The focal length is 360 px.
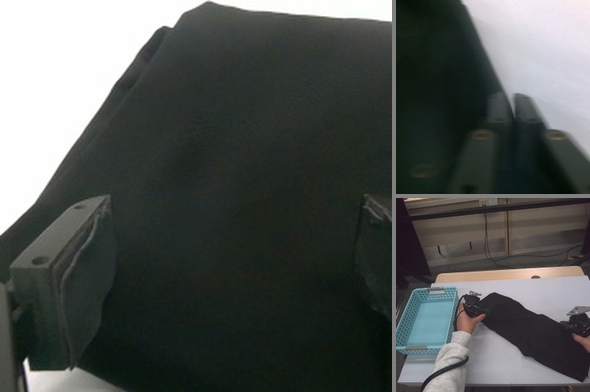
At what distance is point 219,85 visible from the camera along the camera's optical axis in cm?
17.4

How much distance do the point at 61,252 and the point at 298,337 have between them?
3.42 inches

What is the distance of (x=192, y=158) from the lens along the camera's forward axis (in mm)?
156

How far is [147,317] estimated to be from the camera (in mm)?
114

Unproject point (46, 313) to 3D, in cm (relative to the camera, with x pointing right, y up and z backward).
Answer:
(-2.8, -2.2, -6.6)

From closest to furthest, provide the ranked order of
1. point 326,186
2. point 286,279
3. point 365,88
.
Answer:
1. point 286,279
2. point 326,186
3. point 365,88

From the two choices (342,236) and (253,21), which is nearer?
(342,236)

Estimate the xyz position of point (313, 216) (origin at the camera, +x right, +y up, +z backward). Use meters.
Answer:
(0.046, -0.008, -0.138)

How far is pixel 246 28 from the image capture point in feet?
0.615

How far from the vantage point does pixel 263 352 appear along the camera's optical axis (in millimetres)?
110

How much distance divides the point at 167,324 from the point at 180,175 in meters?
0.062

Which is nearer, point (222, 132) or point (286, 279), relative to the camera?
point (286, 279)

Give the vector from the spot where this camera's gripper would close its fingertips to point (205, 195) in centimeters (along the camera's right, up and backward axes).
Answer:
(-0.8, 0.8, -3.0)

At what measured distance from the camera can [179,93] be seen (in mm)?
172

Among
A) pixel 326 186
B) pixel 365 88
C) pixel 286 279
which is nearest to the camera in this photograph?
pixel 286 279

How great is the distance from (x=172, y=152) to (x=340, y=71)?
0.096 meters

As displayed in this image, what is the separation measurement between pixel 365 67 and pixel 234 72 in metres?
0.066

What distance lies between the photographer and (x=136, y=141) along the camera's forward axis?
0.531ft

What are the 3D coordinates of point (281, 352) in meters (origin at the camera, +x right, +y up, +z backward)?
(0.028, -0.050, -0.114)

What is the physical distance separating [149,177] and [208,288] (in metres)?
0.054

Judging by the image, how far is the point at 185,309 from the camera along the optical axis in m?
0.114

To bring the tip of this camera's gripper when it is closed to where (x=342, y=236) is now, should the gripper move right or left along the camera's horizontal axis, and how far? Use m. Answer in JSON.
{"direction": "right", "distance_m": 0.043}

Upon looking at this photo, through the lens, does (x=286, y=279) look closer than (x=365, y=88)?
Yes

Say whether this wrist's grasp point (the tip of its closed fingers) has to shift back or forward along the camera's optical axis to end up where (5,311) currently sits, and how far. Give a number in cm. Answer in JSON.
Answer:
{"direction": "back", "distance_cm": 5.4}

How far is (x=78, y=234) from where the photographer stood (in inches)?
3.08

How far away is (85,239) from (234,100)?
0.379ft

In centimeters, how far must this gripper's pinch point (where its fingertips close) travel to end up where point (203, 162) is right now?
4.8
